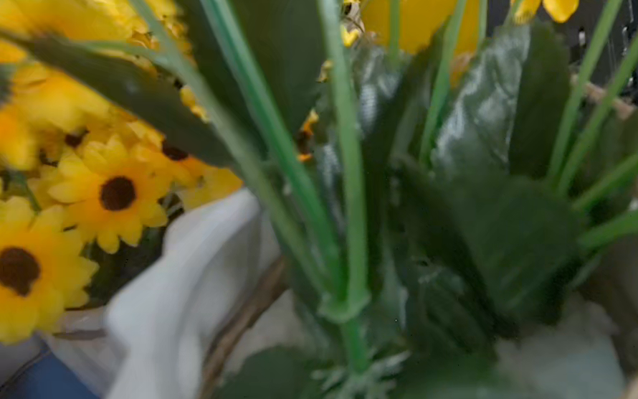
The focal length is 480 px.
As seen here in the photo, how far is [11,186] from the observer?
0.636 ft

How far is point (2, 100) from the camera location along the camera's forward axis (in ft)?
0.643

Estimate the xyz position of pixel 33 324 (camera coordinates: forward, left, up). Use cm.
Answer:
(16.6, 7.9, -3.2)

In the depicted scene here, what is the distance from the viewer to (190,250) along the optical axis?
0.082 meters

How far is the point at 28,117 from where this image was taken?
0.196 m

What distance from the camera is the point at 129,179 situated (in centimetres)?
19.6

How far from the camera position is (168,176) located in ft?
0.638

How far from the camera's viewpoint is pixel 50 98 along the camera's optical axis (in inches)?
7.76

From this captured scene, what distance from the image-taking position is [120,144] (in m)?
0.194

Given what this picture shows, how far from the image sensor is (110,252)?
189 millimetres

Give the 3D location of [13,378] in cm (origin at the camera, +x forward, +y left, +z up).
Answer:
(32.1, 16.0, -8.9)
